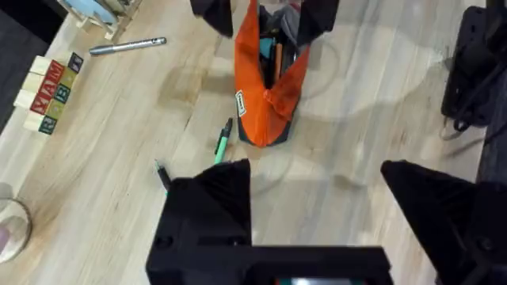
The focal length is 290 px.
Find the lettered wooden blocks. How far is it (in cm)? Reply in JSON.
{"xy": [54, 90], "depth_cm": 48.8}
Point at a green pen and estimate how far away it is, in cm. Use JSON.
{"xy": [223, 142], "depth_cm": 46.4}
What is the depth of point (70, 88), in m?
0.521
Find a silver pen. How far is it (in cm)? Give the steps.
Position in the image: (127, 47)
Edge pixels: (89, 52), (166, 40)
Size in the image = sqrt((166 - 89)^2 + (52 - 40)^2) = 78 px
Real size ≈ 14.5 cm
Distance from the camera = focal length * real size / size in the image = 290 * 14.5 / 78 = 53.9 cm
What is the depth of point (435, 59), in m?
0.473
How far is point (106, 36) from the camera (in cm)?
52.4
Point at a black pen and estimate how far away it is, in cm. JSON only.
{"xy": [162, 174], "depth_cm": 46.4}
